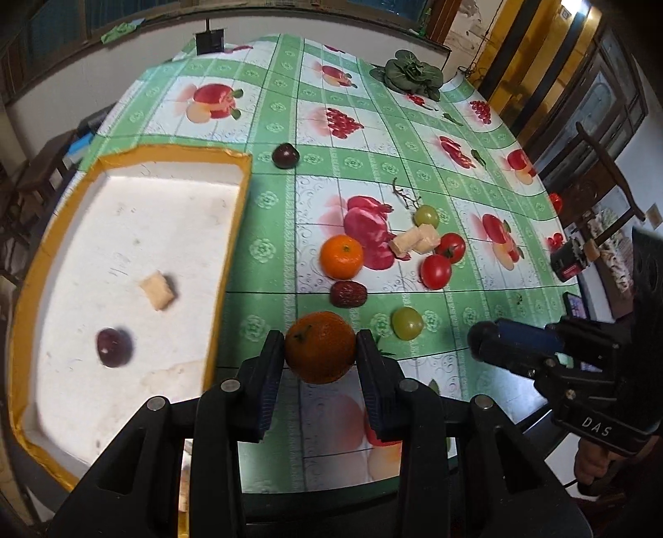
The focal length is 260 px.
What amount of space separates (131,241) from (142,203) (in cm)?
4.5

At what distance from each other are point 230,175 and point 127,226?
0.372 ft

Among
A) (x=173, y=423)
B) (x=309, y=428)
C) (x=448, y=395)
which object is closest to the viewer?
(x=173, y=423)

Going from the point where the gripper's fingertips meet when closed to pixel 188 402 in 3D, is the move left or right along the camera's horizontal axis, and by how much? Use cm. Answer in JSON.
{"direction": "left", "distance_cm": 4.6}

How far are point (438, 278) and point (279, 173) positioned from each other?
7.54 inches

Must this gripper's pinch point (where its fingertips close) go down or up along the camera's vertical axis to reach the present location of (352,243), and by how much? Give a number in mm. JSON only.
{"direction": "up", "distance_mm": 56}

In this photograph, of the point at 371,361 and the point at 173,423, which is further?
the point at 371,361

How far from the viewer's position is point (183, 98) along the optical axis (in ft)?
0.844

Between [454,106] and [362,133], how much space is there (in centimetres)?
41.3

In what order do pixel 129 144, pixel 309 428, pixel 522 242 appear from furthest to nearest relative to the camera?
pixel 522 242, pixel 129 144, pixel 309 428

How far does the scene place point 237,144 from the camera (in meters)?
0.273

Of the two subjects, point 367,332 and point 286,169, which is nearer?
point 367,332

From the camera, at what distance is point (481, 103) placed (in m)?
0.446

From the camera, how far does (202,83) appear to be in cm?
27.3

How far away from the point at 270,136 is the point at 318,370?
0.287 m

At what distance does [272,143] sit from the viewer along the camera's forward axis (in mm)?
283

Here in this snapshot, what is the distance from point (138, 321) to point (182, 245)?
0.247ft

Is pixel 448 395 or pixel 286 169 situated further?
pixel 286 169

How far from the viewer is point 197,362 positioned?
159mm

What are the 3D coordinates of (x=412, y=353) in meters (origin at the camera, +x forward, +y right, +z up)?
(0.194, 0.077, -0.068)

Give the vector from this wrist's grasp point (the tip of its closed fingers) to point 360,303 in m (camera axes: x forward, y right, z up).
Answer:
(0.065, 0.032, 0.010)

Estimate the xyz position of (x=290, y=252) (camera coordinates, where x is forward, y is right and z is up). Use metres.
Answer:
(0.217, -0.024, 0.016)

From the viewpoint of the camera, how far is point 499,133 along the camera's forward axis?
1.387 feet

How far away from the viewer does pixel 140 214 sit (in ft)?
0.649

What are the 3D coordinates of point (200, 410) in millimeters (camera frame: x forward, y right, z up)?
(65, -37, -43)

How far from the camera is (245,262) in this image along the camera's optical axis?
0.204 metres

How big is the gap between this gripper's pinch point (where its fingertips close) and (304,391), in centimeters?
6.3
